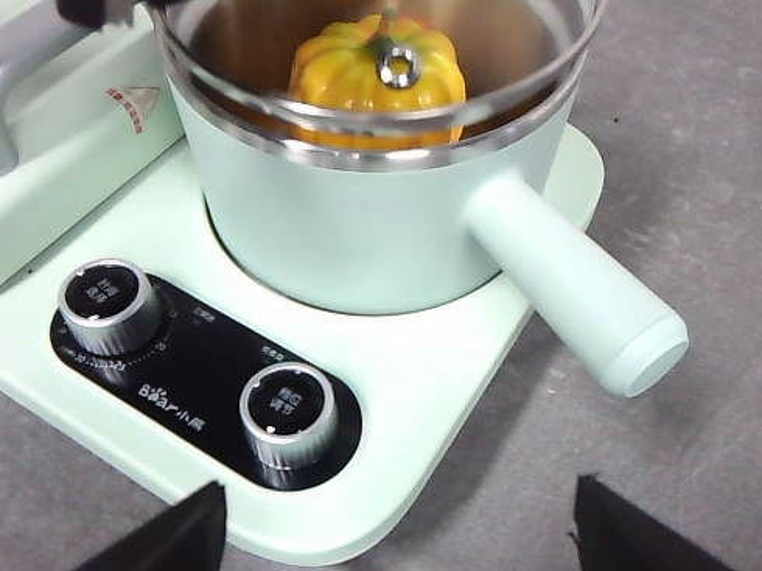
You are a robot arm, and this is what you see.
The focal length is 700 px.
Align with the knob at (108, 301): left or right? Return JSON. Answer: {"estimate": "left"}
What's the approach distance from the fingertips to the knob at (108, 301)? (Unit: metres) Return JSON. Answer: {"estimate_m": 0.146}
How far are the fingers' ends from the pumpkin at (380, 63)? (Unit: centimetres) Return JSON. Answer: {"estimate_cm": 22.8}
